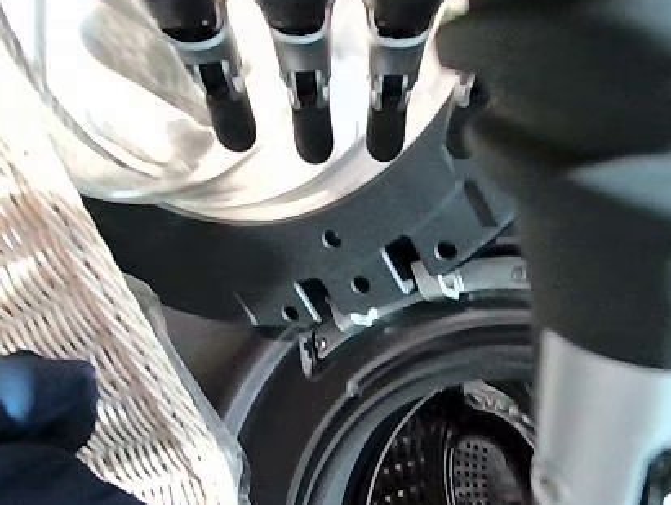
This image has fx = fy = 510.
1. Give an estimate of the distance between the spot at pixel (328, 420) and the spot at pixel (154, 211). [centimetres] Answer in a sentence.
The vector from the spot at pixel (328, 420) to the spot at pixel (154, 211) has a length of 20.7cm.
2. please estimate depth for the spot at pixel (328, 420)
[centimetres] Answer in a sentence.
The spot at pixel (328, 420) lies at roughly 39.8cm from the camera.
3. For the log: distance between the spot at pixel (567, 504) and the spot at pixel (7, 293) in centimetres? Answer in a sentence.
The estimated distance from the spot at pixel (7, 293) to the spot at pixel (567, 504) is 25.2cm.
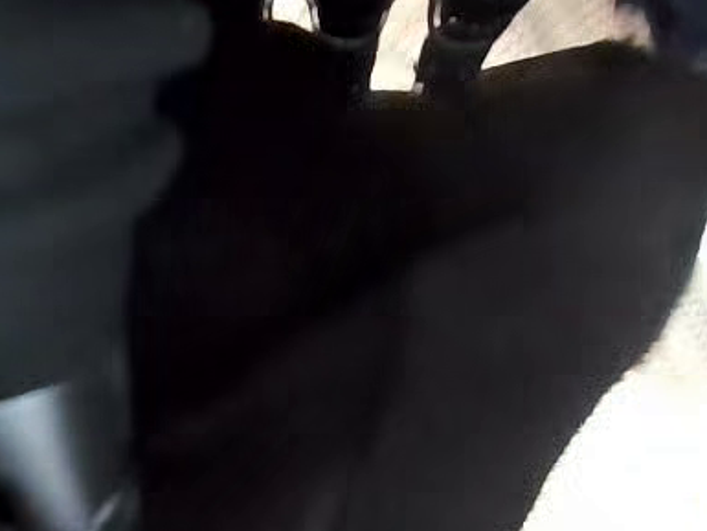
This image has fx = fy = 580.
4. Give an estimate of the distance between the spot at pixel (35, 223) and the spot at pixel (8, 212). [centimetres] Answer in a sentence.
The vector from the spot at pixel (35, 223) to the spot at pixel (8, 212) has a length of 1.4cm.
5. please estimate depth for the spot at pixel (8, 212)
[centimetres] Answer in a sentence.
The spot at pixel (8, 212) lies at roughly 5.8cm from the camera.
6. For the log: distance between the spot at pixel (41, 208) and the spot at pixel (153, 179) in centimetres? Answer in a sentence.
The estimated distance from the spot at pixel (153, 179) to the spot at pixel (41, 208) is 1.5cm.
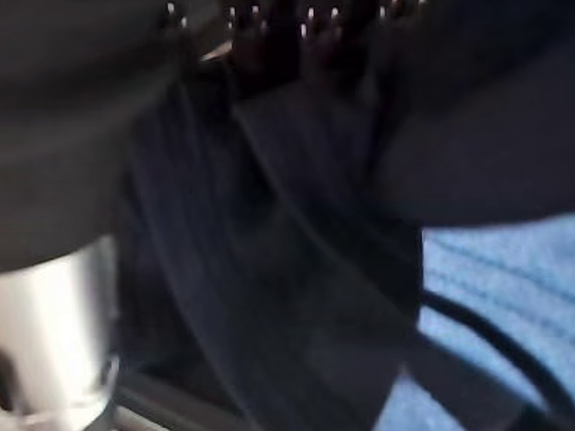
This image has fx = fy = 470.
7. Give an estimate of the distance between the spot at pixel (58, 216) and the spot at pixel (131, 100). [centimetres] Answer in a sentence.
The vector from the spot at pixel (58, 216) to the spot at pixel (131, 100) has a length of 2.6cm.
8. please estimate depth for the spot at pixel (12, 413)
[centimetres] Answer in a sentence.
The spot at pixel (12, 413) lies at roughly 10.8cm from the camera.
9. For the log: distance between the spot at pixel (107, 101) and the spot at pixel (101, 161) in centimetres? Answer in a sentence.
The estimated distance from the spot at pixel (101, 161) to the spot at pixel (107, 101) is 1.2cm.
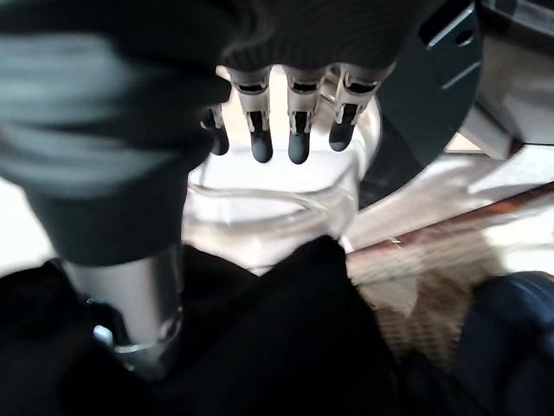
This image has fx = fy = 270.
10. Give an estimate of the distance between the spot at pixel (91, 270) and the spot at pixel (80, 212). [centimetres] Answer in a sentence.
The vector from the spot at pixel (91, 270) to the spot at pixel (80, 212) has a length of 1.6cm.
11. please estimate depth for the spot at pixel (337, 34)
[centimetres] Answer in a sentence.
The spot at pixel (337, 34) lies at roughly 6.8cm from the camera.
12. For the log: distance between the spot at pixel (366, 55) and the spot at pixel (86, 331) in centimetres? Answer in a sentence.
The estimated distance from the spot at pixel (86, 331) to the spot at pixel (366, 55) is 12.7cm.
